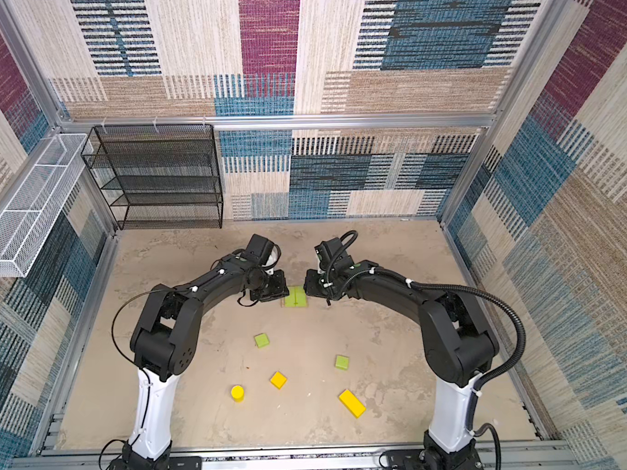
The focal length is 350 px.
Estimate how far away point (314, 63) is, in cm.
85.4
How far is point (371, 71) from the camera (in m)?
0.87
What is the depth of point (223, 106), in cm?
94.1
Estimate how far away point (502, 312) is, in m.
0.98
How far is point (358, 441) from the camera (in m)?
0.79
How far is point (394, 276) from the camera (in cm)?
65.9
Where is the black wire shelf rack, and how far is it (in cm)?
(150, 178), 112.6 cm
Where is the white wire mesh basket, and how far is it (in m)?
(19, 228), 0.753 m
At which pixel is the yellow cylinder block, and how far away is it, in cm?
(238, 393), 83.9 cm
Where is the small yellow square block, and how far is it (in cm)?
(278, 380), 87.4 cm
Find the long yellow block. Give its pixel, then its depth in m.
(347, 398), 0.846 m
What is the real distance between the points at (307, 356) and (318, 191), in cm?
55.4
